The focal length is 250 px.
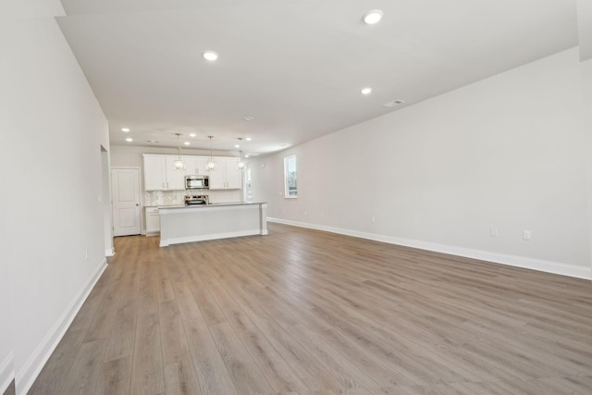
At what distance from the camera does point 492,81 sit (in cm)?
381

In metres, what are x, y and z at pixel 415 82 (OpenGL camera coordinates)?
(1.86, 1.78, -3.93)

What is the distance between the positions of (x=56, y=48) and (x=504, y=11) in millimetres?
4173

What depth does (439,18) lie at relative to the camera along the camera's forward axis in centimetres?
247

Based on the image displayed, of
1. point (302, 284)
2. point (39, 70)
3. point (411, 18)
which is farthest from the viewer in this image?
point (302, 284)

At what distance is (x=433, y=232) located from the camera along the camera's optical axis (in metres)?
4.68

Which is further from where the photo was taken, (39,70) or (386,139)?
(386,139)

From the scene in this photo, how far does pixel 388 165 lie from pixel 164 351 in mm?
5094

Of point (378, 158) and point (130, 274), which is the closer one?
point (130, 274)

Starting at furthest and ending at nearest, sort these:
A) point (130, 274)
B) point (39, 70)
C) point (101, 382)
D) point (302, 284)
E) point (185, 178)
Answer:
point (185, 178)
point (130, 274)
point (302, 284)
point (39, 70)
point (101, 382)

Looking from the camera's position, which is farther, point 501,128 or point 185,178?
point 185,178

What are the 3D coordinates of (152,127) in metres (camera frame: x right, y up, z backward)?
(-3.33, 1.63, -5.87)

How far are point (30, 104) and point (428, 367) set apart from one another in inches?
125

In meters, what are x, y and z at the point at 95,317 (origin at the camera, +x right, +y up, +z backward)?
(-1.88, -1.13, -2.38)

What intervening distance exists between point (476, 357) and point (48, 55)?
398 centimetres

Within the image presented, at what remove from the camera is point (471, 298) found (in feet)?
8.61

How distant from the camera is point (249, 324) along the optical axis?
2205 millimetres

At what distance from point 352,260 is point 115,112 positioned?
5126mm

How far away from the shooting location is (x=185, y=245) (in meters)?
5.82

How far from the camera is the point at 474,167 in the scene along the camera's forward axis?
4.05 m

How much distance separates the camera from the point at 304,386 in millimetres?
1474

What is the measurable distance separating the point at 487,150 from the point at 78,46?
5466 mm

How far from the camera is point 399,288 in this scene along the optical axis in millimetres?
2949
